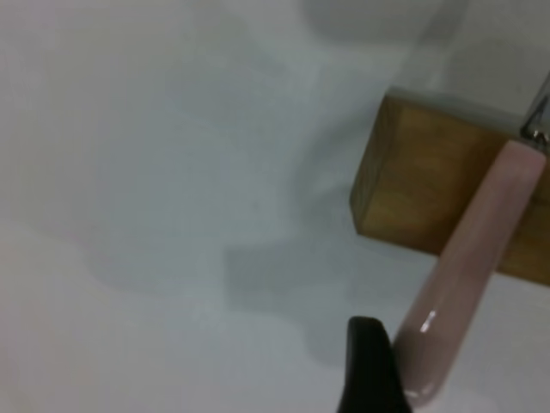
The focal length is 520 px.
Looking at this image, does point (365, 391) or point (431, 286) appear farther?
point (431, 286)

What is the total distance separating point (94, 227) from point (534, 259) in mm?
130

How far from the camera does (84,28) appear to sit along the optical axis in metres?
0.153

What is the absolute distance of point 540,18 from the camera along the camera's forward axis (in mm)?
144

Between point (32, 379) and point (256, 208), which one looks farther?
point (32, 379)

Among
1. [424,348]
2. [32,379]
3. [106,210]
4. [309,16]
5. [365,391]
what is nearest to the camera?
[365,391]

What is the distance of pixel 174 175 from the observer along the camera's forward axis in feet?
0.539

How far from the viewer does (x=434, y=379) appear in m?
0.116

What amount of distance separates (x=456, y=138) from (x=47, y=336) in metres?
0.149

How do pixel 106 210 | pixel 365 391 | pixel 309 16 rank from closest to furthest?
pixel 365 391, pixel 309 16, pixel 106 210

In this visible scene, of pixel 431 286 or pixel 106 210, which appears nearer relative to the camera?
pixel 431 286

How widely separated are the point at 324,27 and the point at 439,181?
55 mm

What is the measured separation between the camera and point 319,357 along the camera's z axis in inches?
7.09

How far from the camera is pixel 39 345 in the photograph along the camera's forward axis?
7.31 inches

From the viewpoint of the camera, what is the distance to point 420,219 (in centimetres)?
13.2

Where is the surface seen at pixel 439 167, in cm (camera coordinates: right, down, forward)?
(4.1, -1.1, 12.9)

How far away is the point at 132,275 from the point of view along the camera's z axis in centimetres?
17.5

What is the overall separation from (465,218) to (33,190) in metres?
0.130

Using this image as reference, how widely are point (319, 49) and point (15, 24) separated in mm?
89

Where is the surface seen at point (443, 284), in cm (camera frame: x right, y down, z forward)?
(3.8, 1.6, 11.7)

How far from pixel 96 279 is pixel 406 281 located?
10.3 centimetres

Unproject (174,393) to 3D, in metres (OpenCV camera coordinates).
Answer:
(-0.035, 0.065, 0.188)

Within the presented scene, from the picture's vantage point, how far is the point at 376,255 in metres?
0.168
